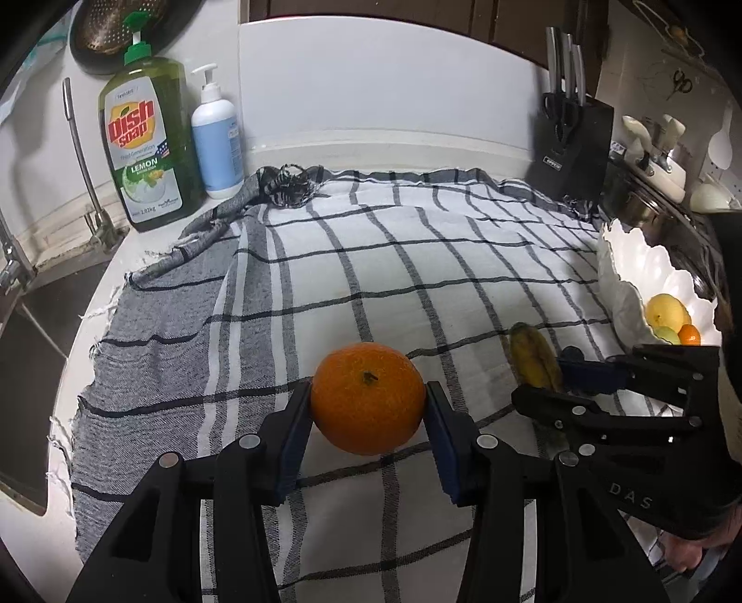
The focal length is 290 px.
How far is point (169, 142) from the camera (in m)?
0.219
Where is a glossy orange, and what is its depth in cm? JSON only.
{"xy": [367, 388], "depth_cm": 9.8}
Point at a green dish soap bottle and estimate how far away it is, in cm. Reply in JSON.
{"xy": [166, 160], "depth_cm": 23.0}
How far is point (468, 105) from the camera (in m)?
0.359
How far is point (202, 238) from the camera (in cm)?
24.4
